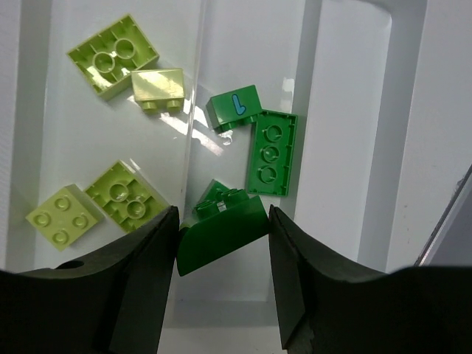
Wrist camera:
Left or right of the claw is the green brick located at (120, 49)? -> Should be left.
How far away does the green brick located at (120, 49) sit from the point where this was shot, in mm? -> The depth is 185 mm.
